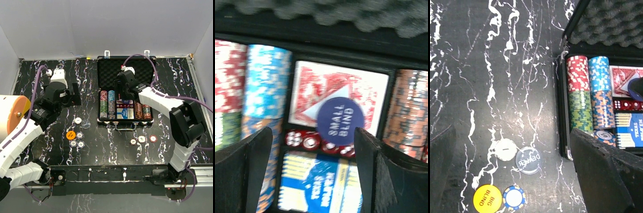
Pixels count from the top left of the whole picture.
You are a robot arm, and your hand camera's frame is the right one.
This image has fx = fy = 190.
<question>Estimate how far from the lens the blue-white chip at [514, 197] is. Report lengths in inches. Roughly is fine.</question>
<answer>13 inches</answer>
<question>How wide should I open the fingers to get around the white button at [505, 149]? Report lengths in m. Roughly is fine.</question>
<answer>0.04 meters</answer>
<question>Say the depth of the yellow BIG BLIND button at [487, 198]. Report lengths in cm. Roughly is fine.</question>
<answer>33 centimeters</answer>
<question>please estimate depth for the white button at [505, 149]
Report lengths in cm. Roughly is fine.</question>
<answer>35 centimeters</answer>
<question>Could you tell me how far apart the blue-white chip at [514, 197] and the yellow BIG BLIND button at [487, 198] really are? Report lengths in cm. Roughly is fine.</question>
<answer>5 centimeters</answer>
